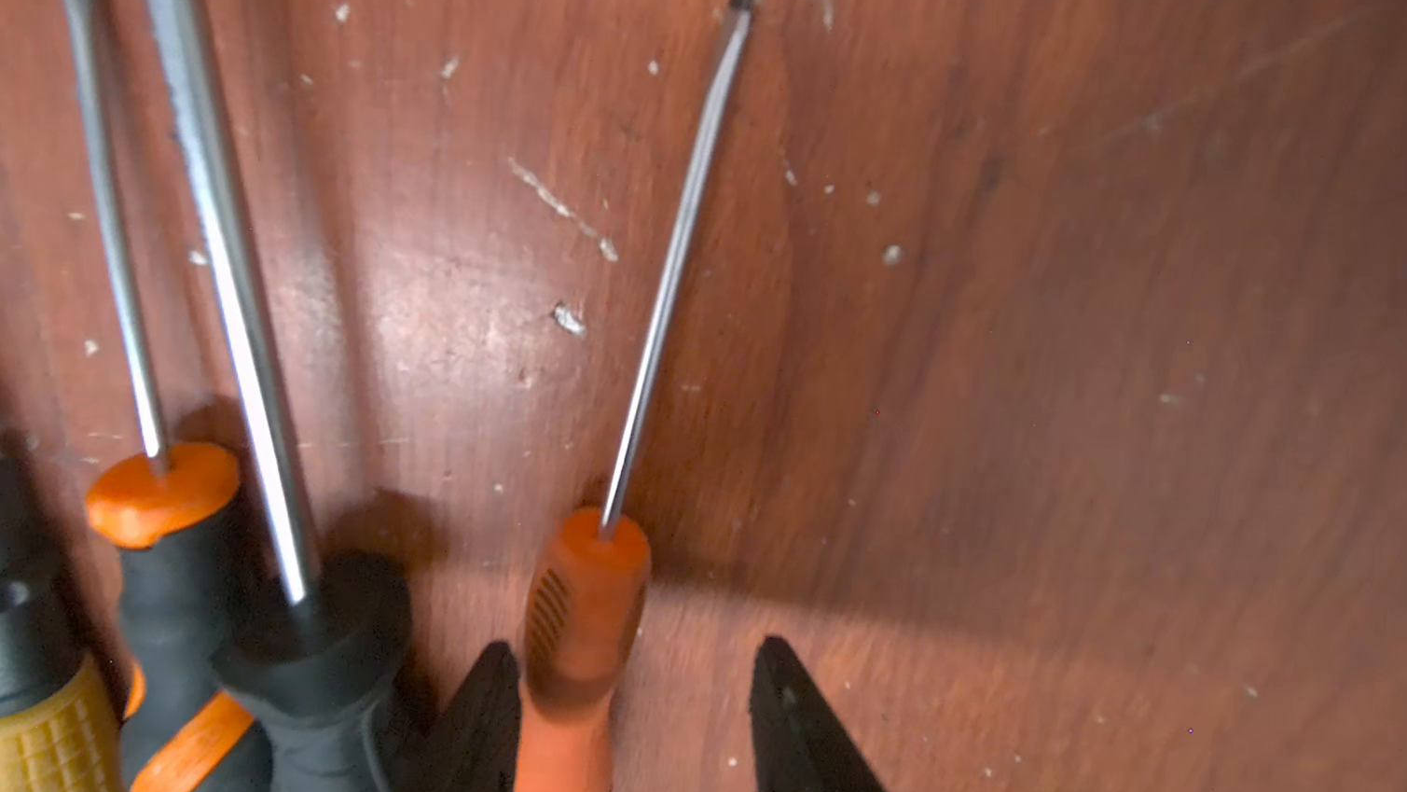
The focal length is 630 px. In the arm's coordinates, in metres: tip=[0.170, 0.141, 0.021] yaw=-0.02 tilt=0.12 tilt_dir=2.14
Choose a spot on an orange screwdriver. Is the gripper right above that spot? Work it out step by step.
Orange screwdriver: at (586, 623)
Going straight down, the gripper lands at: (657, 608)
Gap right in the image ≈ -0.010 m
Gap up in the image ≈ 0.011 m, ignoring height (the point only appears below the landing spot because of the viewpoint)
Image right, in the arm's axes = (cos(yaw), sin(yaw)) = (cos(-0.02), sin(-0.02)) = (1.000, -0.020)
Image up, in the arm's axes = (-sin(yaw), cos(yaw)) = (0.020, 1.000)
Move = gap right * image right + gap up * image up = -0.010 * (1.000, -0.020) + 0.011 * (0.020, 1.000) = (-0.010, 0.011) m
New position = tip + move = (0.170, 0.141) + (-0.010, 0.011) = (0.160, 0.152) m
Length of the move = sqrt((-0.010)^2 + 0.011^2) = 0.015 m
Lined up (within 0.02 m)? 0.015 < 0.02, so yes
